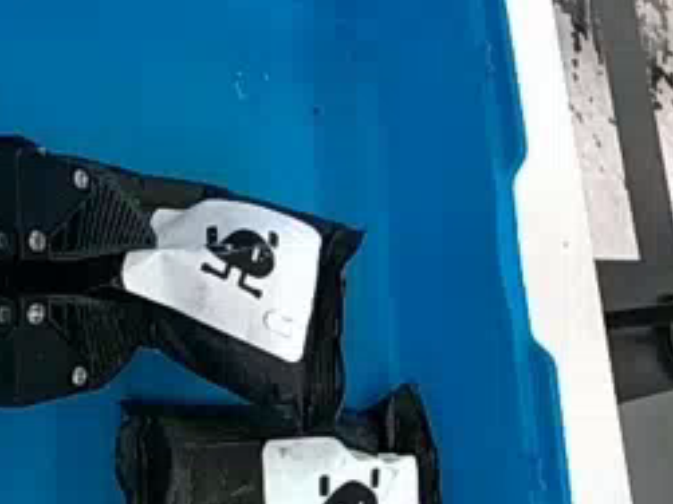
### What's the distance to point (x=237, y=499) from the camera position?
191 mm

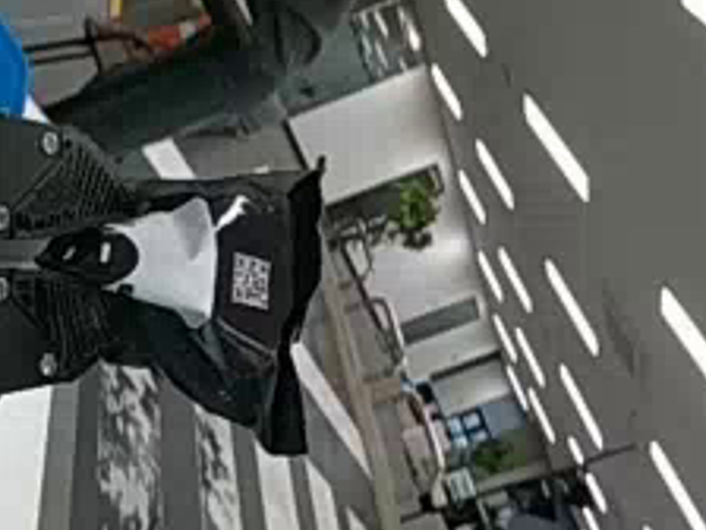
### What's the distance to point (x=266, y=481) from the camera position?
3530 mm

